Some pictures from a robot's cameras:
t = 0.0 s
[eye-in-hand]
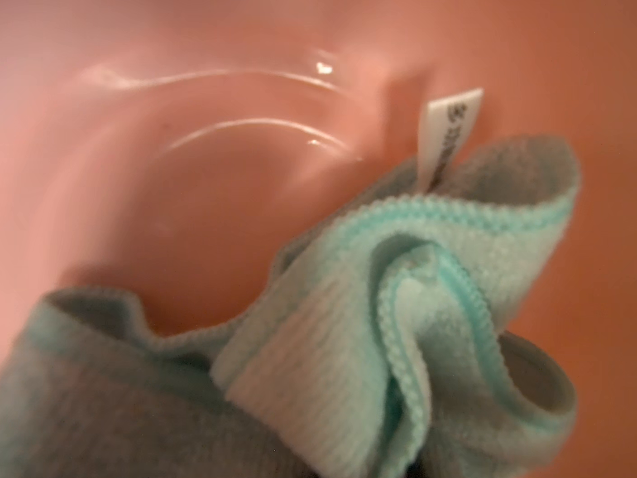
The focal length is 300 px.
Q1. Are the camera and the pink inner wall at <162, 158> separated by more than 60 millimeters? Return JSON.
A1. {"answer": true}

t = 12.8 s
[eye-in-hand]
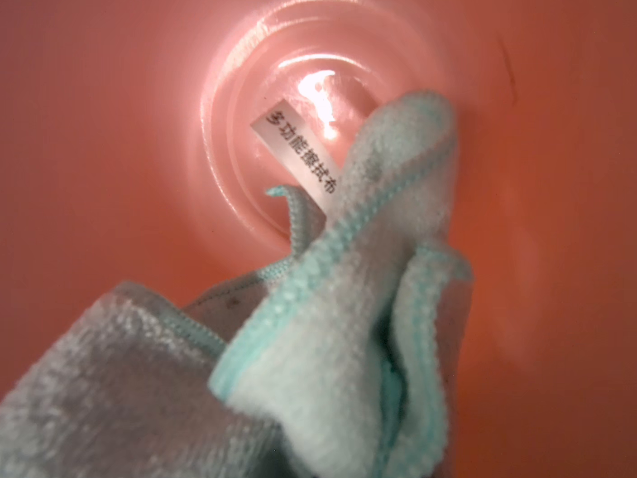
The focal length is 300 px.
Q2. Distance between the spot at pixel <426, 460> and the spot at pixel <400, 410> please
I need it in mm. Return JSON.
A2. {"answer_mm": 11}

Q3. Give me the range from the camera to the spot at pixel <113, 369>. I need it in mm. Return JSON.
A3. {"answer_mm": 76}

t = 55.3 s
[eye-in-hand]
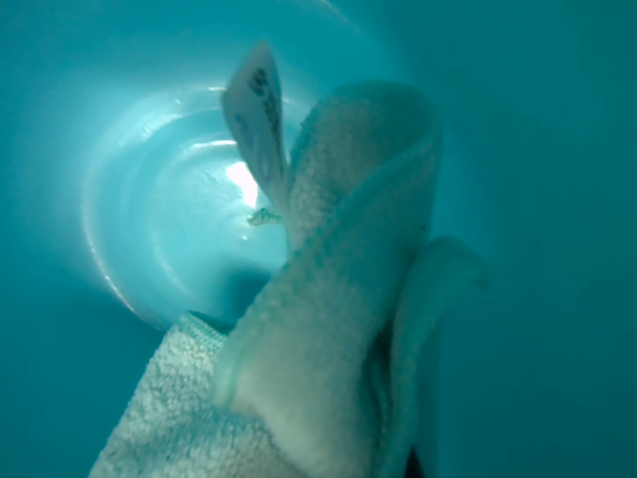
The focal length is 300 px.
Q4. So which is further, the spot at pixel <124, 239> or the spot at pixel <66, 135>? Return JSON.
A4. {"answer": "spot at pixel <124, 239>"}

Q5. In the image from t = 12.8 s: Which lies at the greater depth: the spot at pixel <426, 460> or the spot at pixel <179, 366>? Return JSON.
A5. {"answer": "spot at pixel <179, 366>"}

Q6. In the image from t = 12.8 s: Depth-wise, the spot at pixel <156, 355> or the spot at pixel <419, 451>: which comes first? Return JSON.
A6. {"answer": "spot at pixel <419, 451>"}

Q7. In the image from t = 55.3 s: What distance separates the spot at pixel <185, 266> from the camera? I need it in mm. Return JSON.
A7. {"answer_mm": 145}

